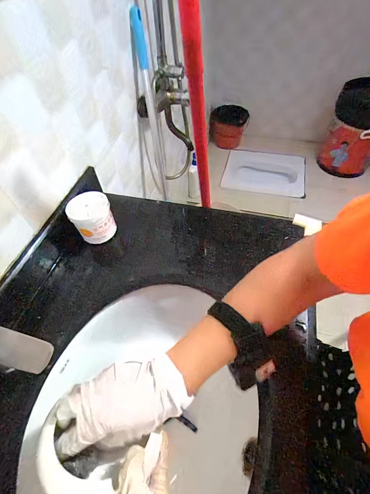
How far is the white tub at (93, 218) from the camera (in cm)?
52.7
